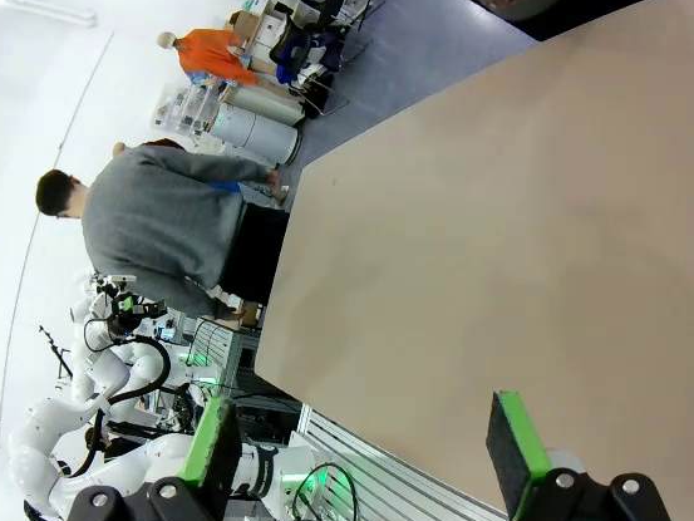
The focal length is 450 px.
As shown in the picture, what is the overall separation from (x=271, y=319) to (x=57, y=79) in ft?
12.821

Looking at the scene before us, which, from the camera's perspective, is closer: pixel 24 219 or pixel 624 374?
pixel 624 374

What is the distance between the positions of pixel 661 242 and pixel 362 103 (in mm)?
3214

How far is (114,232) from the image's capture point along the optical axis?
138.6 cm

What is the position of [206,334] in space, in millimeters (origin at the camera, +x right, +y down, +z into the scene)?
(-765, 398, 2370)

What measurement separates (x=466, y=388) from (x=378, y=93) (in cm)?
294.2

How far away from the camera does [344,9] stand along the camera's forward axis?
395.3 cm

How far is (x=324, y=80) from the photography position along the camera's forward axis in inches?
161.22

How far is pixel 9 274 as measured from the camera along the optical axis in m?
3.290

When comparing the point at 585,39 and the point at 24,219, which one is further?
the point at 24,219

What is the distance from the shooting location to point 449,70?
2.386m

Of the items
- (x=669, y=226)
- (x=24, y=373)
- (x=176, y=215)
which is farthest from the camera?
(x=24, y=373)

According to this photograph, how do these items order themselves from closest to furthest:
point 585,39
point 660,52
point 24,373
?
point 660,52
point 585,39
point 24,373

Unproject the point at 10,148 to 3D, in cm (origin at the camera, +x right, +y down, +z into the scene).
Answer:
(-307.4, -106.8, 327.4)

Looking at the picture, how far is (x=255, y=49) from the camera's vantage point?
3.770 metres

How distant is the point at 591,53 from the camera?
18.47 inches

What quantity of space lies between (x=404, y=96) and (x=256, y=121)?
1748 millimetres

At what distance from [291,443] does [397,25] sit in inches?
123.00

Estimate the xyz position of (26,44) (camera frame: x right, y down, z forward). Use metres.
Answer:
(-3.089, -2.144, 3.270)

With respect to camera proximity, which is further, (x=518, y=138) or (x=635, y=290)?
(x=518, y=138)

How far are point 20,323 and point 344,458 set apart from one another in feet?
12.426

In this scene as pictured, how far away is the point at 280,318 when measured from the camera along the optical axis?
1111mm

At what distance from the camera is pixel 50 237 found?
136.94 inches
